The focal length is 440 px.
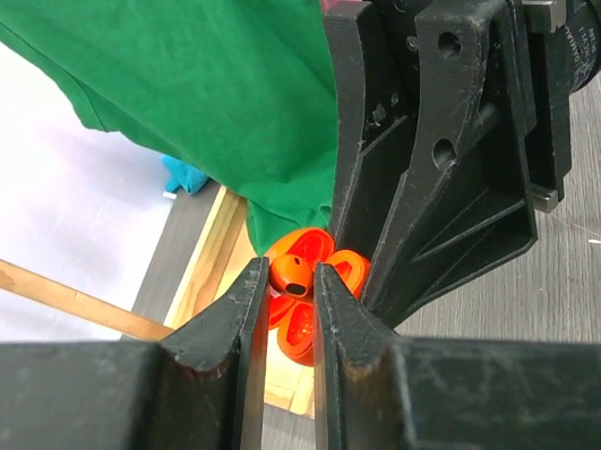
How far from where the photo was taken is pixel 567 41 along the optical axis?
150mm

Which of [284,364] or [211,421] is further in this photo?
[284,364]

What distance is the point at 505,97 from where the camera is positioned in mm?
134

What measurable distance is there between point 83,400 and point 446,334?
1.236ft

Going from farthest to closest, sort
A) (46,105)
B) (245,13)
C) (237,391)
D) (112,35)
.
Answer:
(46,105)
(112,35)
(245,13)
(237,391)

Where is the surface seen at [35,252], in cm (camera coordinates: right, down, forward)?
(-37.1, 3.9, 61.2)

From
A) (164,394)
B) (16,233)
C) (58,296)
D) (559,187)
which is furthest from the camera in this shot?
(16,233)

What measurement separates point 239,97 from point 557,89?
1.085 ft

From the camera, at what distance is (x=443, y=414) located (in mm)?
32

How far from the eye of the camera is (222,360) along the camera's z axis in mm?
66

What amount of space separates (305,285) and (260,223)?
1.368ft

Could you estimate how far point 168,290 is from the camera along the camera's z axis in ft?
2.118

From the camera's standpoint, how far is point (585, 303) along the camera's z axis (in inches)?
12.74

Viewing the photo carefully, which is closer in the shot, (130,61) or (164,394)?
(164,394)

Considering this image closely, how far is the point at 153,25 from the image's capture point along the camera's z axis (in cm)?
37.1

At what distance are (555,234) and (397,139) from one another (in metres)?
0.250

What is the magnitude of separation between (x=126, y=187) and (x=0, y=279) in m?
0.469

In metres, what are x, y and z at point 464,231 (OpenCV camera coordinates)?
(0.060, 0.002, 0.163)

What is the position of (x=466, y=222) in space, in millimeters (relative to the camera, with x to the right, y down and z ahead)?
(62, -1, 165)

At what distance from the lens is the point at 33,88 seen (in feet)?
2.060

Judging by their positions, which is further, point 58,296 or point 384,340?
point 58,296

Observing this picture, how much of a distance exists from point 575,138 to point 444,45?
1.081 feet

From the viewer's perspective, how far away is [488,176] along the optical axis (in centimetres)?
16.5
